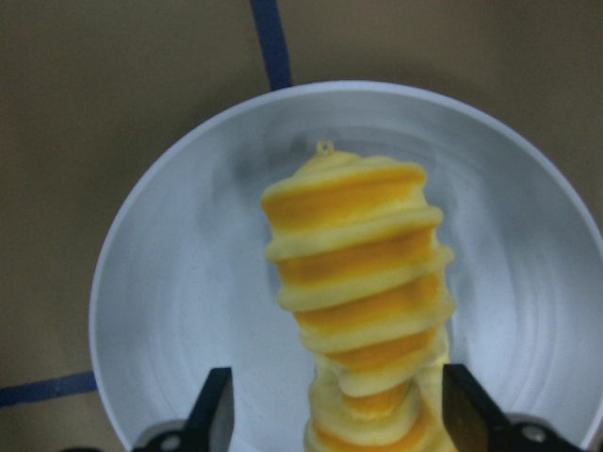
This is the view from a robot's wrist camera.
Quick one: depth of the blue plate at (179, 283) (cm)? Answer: That's 18.8 cm.
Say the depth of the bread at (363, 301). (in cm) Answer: Maybe 13.9 cm.
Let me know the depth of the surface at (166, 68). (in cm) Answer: Roughly 17.6 cm.
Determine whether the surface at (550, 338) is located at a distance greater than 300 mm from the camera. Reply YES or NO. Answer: NO
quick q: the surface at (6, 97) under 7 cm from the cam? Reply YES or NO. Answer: NO
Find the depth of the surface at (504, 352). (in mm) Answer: Around 185 mm.
